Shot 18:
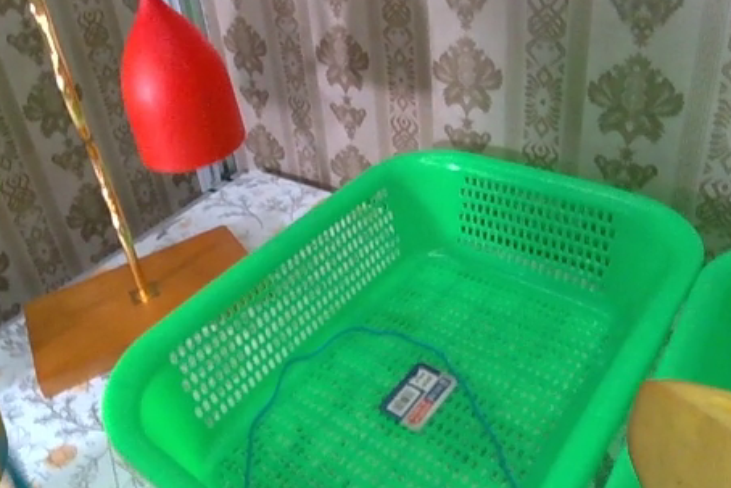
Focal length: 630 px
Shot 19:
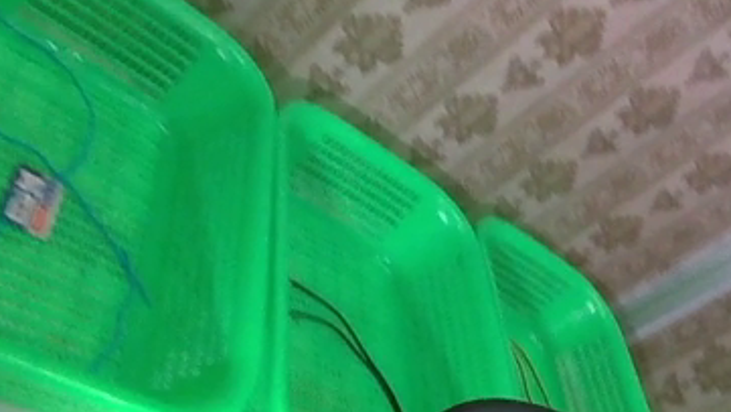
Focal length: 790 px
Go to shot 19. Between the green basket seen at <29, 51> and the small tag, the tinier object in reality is the small tag.
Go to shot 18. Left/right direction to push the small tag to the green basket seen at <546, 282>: right.
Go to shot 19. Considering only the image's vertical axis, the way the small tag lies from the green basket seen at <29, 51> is down.
